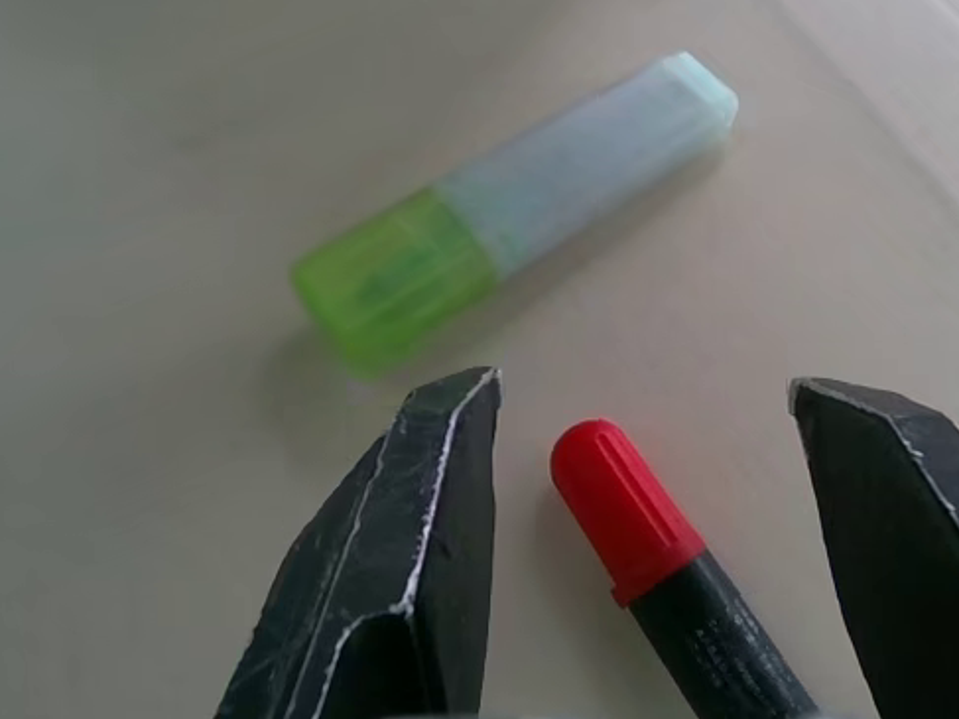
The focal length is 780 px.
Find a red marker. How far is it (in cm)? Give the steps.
Pixel: (650, 548)
Edge pixels: (642, 628), (723, 572)
Span in pixels = √((723 − 642)² + (628 − 572)²) = 98 px
Real span ≈ 1.6 cm
Distance = focal length × real span ÷ span in pixels = 780 × 1.6 ÷ 98 = 12.7 cm
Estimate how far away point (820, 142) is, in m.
0.18
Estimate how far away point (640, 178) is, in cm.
17.0
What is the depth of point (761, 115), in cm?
18.3
